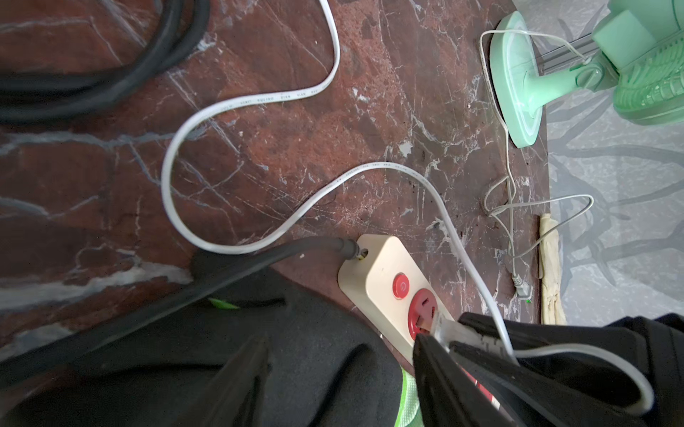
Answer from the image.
Identify whether the red button at column 400, row 286 is left or right of the gripper in the image.
Options: left | right
right

How far in the gripper's pointing direction does the red button at column 400, row 286 lie beyond the fingertips?
Options: 1.9 centimetres | 1.0 centimetres | 6.3 centimetres | 3.4 centimetres
6.3 centimetres

